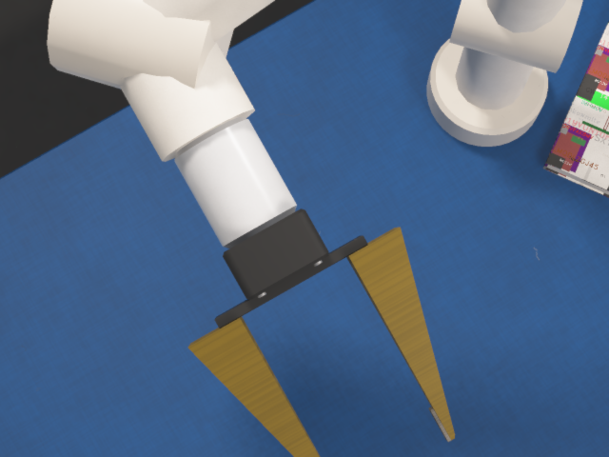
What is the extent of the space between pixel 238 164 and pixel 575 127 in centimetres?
47.4

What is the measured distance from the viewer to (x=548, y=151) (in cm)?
103.9

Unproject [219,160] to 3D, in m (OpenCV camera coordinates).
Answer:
(-0.045, -0.036, 0.640)

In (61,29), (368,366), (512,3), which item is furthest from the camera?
(368,366)

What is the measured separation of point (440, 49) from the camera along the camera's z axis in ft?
3.380

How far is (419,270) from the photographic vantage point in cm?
100.7

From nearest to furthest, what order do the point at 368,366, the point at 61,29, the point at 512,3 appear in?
the point at 61,29
the point at 512,3
the point at 368,366

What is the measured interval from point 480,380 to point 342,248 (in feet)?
1.194

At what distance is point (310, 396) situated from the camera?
3.198 ft

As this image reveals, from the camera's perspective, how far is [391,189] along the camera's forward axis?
3.369ft

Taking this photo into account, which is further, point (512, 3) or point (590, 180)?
point (590, 180)

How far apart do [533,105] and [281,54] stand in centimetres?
22.2

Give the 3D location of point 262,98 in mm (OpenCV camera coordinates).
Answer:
(-37, -112, 1049)

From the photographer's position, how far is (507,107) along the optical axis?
1013mm

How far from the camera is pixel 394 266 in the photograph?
0.653m

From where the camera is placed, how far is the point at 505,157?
1037 mm

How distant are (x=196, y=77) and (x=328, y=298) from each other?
1.312ft

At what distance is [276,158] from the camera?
3.391ft

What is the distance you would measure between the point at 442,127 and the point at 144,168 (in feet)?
0.841

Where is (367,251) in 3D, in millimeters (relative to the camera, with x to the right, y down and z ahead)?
(34, 13, 652)

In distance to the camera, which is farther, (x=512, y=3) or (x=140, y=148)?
(x=140, y=148)

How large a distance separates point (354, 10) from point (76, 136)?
26.7cm
